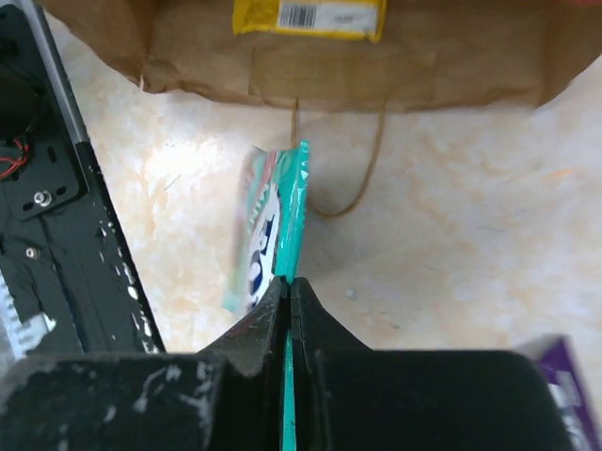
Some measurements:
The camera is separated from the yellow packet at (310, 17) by 29.6 cm.
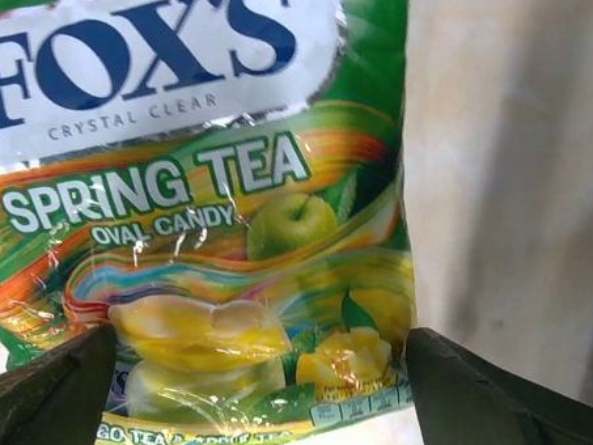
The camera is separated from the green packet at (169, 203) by 12.2 cm.
